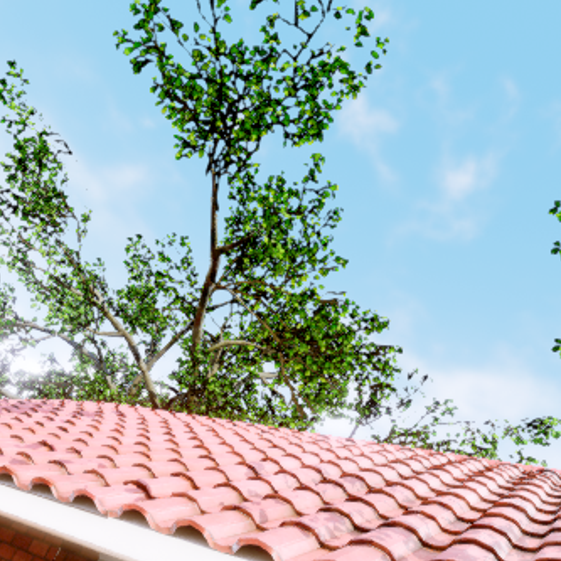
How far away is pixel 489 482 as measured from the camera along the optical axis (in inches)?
224

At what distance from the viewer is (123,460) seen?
5132 millimetres

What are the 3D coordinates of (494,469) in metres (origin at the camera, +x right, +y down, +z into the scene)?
(2.71, 2.43, 6.57)

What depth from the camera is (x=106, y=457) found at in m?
5.09

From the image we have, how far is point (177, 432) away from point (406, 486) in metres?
3.64

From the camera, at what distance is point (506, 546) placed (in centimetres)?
345

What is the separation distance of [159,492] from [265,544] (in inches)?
60.4

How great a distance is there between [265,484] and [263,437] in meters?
3.61

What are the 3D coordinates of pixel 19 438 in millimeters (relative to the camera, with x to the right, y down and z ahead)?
(-2975, 1827, 5856)

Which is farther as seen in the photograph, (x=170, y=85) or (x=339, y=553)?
(x=170, y=85)

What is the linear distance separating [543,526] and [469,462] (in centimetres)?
314

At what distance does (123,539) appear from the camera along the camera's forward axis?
133 inches

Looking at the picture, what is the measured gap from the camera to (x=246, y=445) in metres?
6.95

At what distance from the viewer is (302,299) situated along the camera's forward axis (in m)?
12.8

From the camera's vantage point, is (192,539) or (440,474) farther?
(440,474)

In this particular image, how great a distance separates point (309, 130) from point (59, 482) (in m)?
9.70

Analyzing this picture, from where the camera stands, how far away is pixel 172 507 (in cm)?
357

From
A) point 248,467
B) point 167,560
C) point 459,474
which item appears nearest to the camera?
point 167,560

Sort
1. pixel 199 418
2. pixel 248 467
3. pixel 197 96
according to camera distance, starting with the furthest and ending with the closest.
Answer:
1. pixel 197 96
2. pixel 199 418
3. pixel 248 467

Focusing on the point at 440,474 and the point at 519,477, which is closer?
the point at 440,474

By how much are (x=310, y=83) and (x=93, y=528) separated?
9657 millimetres

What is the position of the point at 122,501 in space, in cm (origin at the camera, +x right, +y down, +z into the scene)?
(-119, 166, 378)

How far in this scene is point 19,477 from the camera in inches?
164
